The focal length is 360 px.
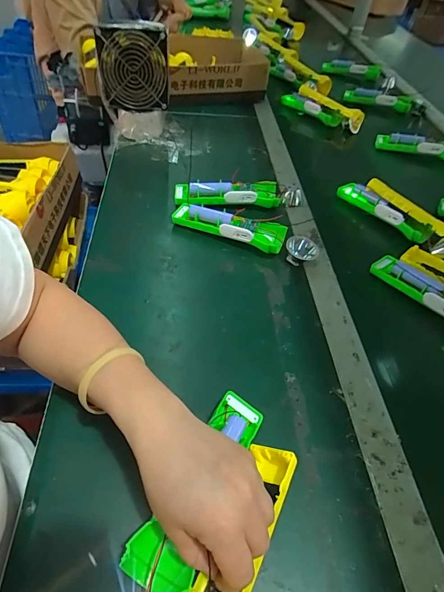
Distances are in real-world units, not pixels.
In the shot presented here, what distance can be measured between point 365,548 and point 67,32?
50.17 inches

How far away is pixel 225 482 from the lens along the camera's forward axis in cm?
21.6

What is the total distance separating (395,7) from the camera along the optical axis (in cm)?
181.6

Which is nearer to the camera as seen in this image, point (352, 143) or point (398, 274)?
point (398, 274)

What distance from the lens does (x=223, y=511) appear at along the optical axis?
0.20 m

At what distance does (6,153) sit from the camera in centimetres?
71.3

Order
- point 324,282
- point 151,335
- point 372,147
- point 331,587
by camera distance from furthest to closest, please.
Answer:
1. point 372,147
2. point 324,282
3. point 151,335
4. point 331,587

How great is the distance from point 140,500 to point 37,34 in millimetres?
1346

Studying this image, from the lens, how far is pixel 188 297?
0.45 meters

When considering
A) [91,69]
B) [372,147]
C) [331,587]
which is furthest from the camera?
[372,147]

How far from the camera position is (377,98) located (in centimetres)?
94.9

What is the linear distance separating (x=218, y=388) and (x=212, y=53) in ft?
2.91

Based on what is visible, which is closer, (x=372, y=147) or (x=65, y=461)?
(x=65, y=461)

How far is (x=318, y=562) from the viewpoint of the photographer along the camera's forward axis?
0.27m

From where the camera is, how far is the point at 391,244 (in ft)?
2.01

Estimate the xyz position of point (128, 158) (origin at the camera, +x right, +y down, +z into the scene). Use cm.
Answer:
(-17.4, -25.1, 67.3)

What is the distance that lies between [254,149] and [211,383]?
53.0cm

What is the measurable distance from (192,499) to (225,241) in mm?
375

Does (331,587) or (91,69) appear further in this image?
(91,69)

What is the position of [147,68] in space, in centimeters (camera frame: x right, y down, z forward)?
(-13.1, -39.3, 64.9)

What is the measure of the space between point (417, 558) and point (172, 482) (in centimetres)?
21.6

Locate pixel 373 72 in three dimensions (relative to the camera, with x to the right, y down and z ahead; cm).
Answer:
(42.9, -63.3, 110.9)

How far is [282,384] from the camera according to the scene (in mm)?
374
